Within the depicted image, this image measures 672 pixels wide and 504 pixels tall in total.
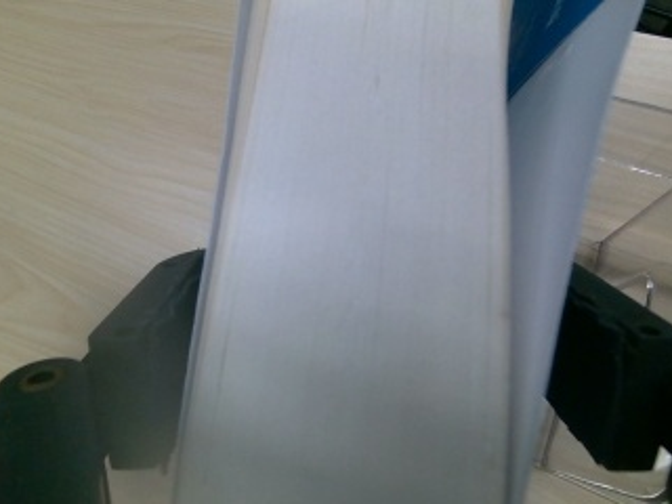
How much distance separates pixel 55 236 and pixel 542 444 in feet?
1.172

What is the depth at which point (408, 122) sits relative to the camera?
0.073 metres

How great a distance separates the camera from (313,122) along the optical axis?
0.074m

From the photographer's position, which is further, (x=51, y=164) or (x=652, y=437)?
(x=51, y=164)

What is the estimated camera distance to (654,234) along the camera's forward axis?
0.981 ft

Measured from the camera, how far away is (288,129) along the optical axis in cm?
7.4

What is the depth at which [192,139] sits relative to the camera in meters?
0.353

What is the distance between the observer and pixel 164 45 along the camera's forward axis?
38.8 cm

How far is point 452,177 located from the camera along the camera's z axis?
0.254 ft

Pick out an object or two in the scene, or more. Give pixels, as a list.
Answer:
- book (360,242)

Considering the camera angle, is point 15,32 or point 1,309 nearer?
point 1,309

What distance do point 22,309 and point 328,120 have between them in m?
0.337

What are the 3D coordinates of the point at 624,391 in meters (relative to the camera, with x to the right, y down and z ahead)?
(0.046, 0.022, 0.073)

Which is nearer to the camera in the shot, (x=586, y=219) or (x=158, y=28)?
(x=586, y=219)

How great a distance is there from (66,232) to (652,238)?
16.06 inches

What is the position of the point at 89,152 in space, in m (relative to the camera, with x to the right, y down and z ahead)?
(-0.198, -0.080, 0.358)

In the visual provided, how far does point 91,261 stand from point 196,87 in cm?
16.2

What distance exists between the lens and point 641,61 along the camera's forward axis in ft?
1.132
